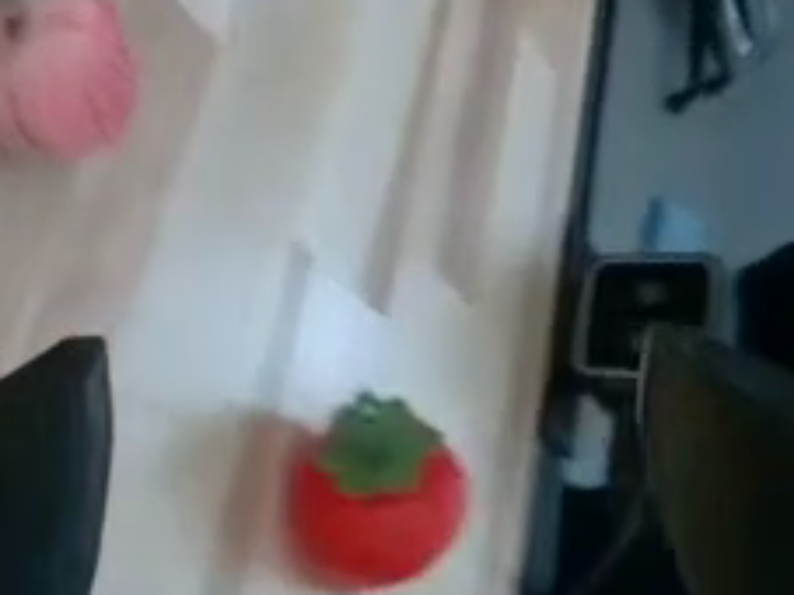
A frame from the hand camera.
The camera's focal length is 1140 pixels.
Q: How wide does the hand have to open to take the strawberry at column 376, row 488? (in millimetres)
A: 42
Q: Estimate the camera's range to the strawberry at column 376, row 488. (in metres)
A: 0.247
